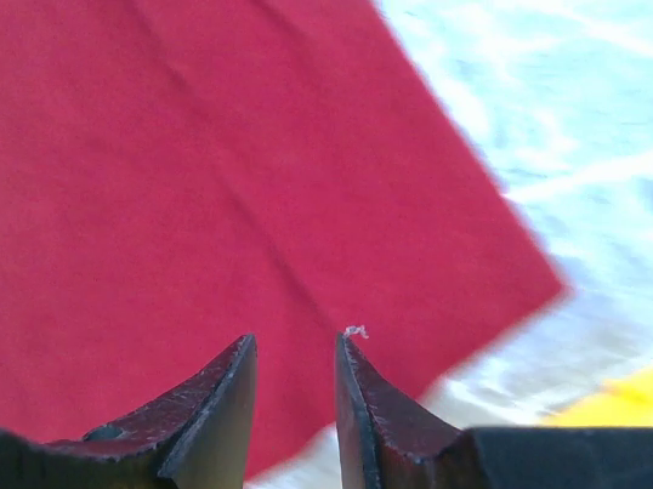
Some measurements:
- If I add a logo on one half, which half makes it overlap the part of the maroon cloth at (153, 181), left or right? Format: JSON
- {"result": "left"}
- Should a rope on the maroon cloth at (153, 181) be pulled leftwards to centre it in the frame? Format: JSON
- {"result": "no"}
